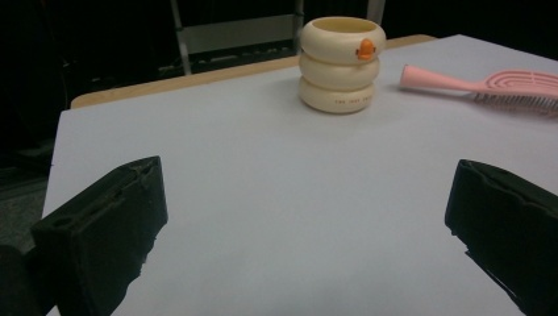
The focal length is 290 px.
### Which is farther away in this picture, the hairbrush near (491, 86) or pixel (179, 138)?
Of the pair the hairbrush near (491, 86) and pixel (179, 138), the one farther out is the hairbrush near (491, 86).

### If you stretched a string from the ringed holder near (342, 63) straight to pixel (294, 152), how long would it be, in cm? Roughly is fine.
Going straight from the ringed holder near (342, 63) to pixel (294, 152) covers 12 centimetres.

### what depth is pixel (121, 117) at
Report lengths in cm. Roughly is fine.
The camera is separated from pixel (121, 117) by 36 centimetres.

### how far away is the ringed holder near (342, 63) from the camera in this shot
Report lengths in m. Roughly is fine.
The camera sees the ringed holder near (342, 63) at a depth of 0.33 metres.

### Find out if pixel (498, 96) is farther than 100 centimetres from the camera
no

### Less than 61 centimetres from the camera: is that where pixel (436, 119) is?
yes

